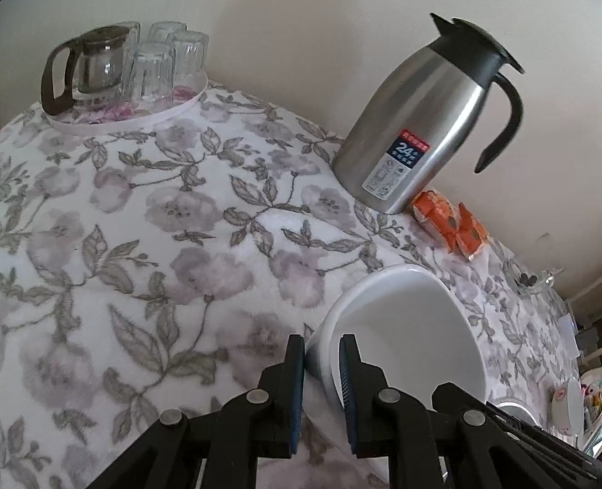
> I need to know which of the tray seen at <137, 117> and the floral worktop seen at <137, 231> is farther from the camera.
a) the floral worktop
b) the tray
b) the tray
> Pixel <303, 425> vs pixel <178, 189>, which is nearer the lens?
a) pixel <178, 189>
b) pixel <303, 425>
b) pixel <303, 425>
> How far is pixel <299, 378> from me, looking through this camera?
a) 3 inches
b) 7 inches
a) 3 inches
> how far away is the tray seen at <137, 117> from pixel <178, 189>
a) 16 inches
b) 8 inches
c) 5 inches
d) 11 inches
c) 5 inches
